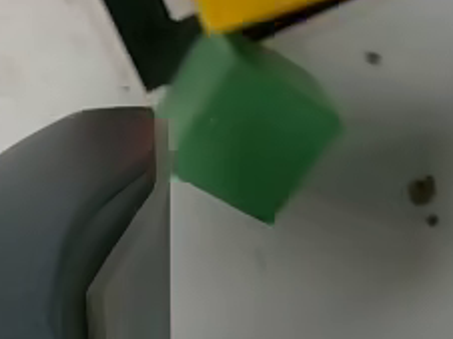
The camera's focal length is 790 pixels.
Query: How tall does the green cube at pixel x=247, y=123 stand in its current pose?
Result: 39 millimeters
